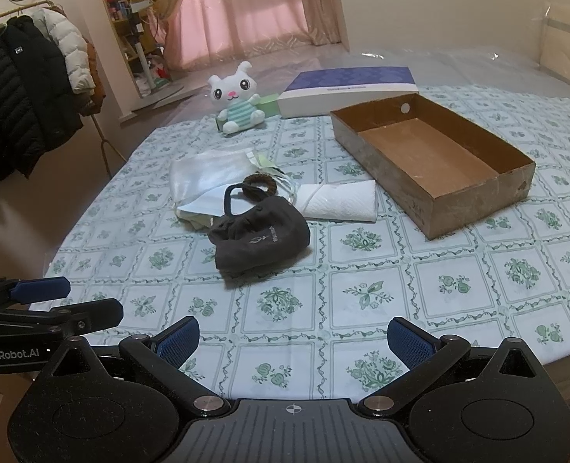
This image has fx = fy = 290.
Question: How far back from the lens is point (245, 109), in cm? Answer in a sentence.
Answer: Relative to the camera, point (245, 109) sits at a depth of 70cm.

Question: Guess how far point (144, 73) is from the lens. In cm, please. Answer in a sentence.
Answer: From the viewpoint of this photo, point (144, 73) is 155cm away.

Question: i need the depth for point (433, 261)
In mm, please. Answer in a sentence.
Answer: The estimated depth of point (433, 261) from the camera is 308mm.

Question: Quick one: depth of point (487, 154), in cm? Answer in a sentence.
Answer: The z-distance from the camera to point (487, 154) is 40cm.

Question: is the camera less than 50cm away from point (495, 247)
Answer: Yep.

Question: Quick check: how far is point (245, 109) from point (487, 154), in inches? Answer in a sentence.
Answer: A string stretched from point (245, 109) to point (487, 154) would measure 22in.

